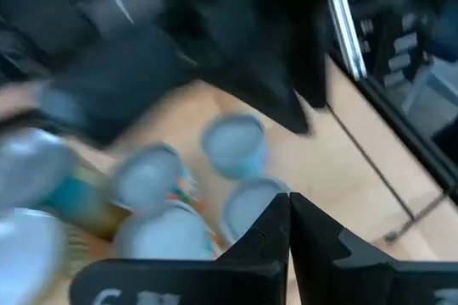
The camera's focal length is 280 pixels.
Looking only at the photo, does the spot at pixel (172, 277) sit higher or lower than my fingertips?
lower
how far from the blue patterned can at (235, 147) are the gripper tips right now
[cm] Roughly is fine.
16 cm
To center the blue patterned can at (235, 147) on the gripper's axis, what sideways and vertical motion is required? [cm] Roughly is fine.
left: 4 cm, then down: 3 cm
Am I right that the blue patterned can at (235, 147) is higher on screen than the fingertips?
yes
